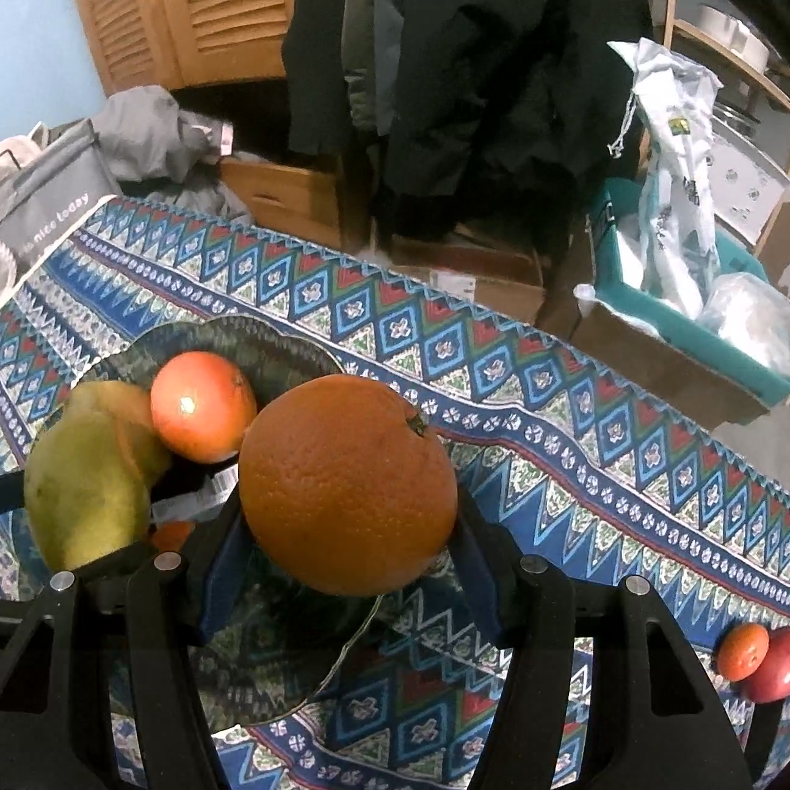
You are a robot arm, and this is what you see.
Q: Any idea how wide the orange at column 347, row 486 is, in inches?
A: Approx. 2.1 in.
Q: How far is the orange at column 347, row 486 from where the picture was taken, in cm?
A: Approx. 8.0 cm.
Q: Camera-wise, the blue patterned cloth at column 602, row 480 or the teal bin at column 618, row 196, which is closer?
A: The blue patterned cloth.
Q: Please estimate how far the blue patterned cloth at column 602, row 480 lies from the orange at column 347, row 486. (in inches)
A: Approx. 7.6 in.
